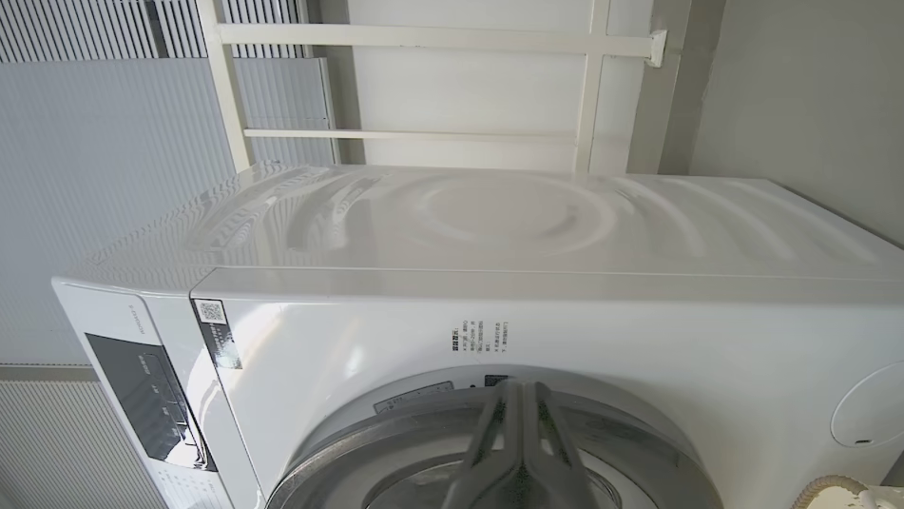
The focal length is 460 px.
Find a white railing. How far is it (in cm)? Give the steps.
Position in the image: (590, 44)
Endpoints: (212, 74), (601, 74)
Apparent size = 601 - 212 = 389 px
Physical size ≈ 72.7 cm
Depth = focal length * physical size / apparent size = 460 * 72.7 / 389 = 86.0 cm
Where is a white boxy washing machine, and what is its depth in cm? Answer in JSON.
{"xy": [307, 317], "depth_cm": 35.2}
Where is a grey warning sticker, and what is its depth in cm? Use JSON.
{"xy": [210, 310], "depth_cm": 34.8}
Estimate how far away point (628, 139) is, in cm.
104.5
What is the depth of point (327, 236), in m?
0.431
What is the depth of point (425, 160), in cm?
105.2
